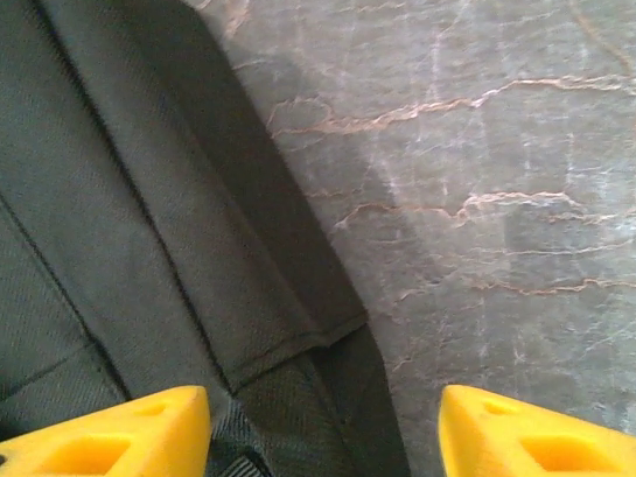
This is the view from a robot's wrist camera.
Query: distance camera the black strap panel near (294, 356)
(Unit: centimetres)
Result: 10.0 cm
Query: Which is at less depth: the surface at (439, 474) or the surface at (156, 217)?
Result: the surface at (156, 217)
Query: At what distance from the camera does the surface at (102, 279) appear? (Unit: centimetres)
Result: 11.9 cm
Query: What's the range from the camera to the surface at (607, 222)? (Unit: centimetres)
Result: 14.8 cm
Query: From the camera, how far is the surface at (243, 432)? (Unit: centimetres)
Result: 9.8 cm
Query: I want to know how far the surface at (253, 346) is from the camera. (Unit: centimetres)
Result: 9.9 cm
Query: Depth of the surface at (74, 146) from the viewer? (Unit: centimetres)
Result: 11.9 cm
